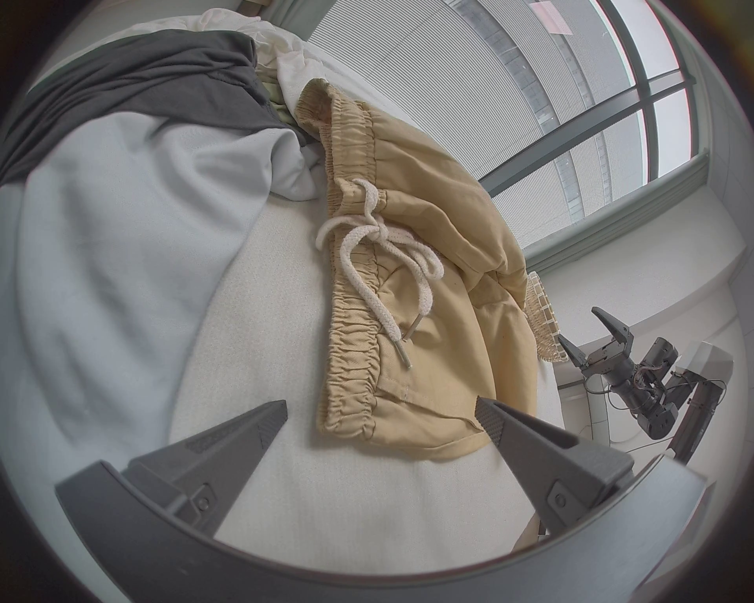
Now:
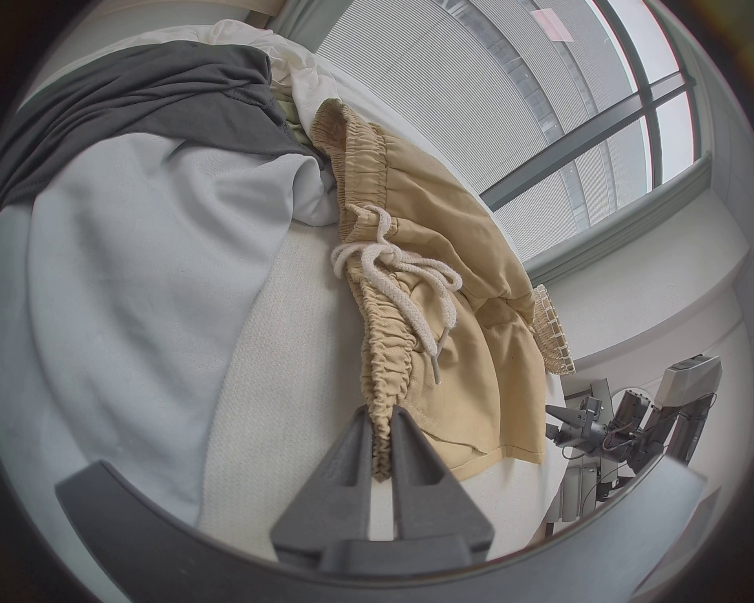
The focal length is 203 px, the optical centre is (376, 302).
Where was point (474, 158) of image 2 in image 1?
[469, 146]
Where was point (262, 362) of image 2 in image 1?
[233, 330]
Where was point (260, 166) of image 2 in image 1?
[239, 140]
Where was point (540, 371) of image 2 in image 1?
[530, 352]
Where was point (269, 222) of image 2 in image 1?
[247, 194]
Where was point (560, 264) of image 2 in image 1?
[554, 255]
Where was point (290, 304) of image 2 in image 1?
[265, 275]
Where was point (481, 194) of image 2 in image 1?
[476, 184]
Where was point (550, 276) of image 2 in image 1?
[543, 266]
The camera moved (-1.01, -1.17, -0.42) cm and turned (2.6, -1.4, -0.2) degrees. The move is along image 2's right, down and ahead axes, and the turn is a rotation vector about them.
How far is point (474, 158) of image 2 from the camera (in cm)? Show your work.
In image 1: (469, 146)
Lens distortion: too large to triangulate
Depth by eye ≈ 102.0 cm
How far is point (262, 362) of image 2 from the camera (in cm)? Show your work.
In image 1: (233, 330)
Lens distortion: too large to triangulate
Depth by eye ≈ 8.6 cm
